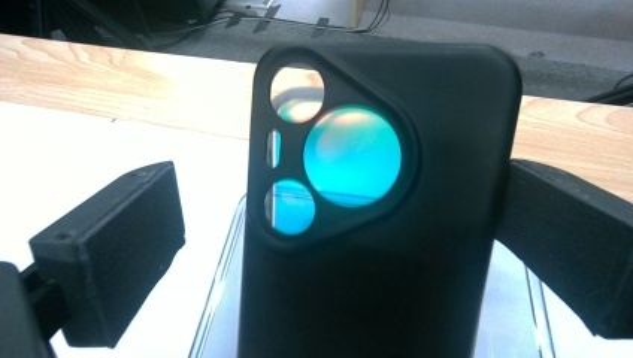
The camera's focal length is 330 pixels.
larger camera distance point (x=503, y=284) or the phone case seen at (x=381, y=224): point (x=503, y=284)
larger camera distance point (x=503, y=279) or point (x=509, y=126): point (x=503, y=279)
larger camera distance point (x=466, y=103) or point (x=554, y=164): point (x=554, y=164)
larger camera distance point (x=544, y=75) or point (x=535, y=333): point (x=544, y=75)
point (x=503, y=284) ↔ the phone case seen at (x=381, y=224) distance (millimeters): 107
